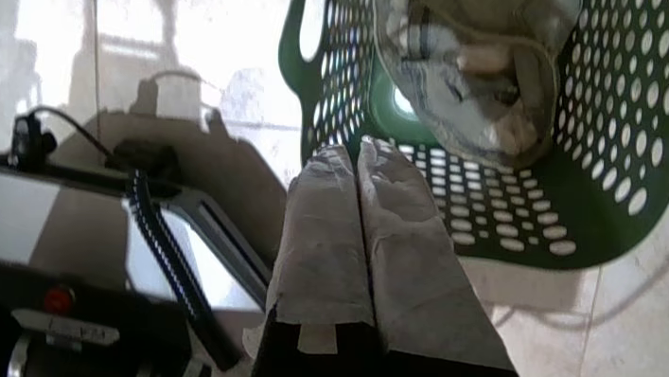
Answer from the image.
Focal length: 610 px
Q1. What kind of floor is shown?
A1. A light tiled floor.

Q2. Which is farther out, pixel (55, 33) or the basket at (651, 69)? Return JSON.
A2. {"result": "pixel (55, 33)"}

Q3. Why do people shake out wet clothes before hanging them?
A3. Shaking them out helps reduce wrinkles and lets them dry more evenly.

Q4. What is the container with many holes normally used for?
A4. It is normally used for holding or carrying things such as laundry.

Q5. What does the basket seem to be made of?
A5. It seems to be made of plastic.

